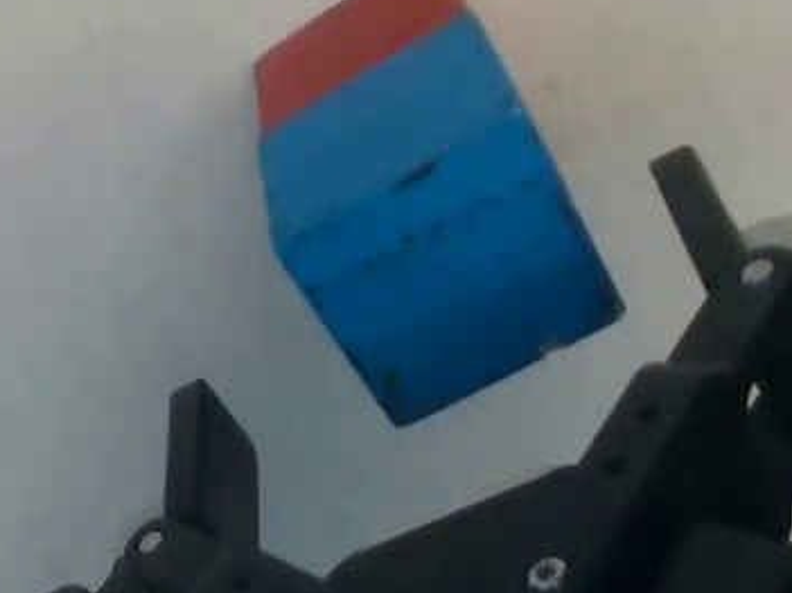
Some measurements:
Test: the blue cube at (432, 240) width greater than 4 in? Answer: no
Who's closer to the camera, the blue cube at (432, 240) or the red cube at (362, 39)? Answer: blue cube
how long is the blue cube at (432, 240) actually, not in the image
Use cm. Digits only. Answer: 7
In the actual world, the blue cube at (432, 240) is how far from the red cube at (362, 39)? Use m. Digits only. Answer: 0.07
